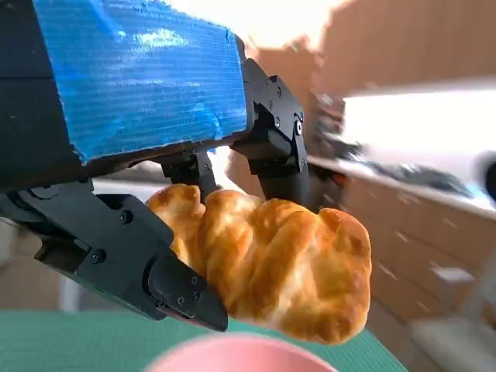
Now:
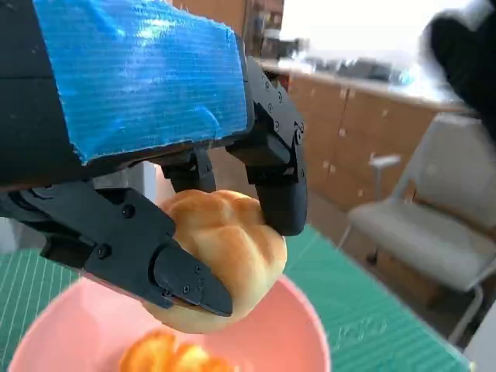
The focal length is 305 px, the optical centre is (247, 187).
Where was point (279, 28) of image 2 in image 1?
[341, 133]
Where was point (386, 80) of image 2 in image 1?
[451, 190]
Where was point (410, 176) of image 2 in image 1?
[485, 296]
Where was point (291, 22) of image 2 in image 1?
[352, 129]
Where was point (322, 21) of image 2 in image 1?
[383, 130]
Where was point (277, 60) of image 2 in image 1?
[336, 161]
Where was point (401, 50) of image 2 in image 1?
[466, 162]
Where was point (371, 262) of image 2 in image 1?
out of view
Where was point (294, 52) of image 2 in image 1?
[355, 155]
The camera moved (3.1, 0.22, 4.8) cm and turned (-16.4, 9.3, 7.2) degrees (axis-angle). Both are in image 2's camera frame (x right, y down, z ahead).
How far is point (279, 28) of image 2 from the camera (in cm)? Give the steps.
Same point in image 1: (341, 133)
Lens distortion: small
With the camera's turn undone = (341, 133) rotated by (16.4, -9.3, -7.2) degrees = (282, 30)
Disparity in x = 282 − 279 = 3 px, too small to triangulate
Depth by eye ≈ 285.5 cm
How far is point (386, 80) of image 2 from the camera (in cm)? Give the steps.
Same point in image 1: (451, 190)
Lens distortion: small
With the camera's turn undone = (451, 190) rotated by (16.4, -9.3, -7.2) degrees = (387, 82)
Disparity in y = 82 − 80 = 2 px, too small to triangulate
Depth by eye ≈ 203.4 cm
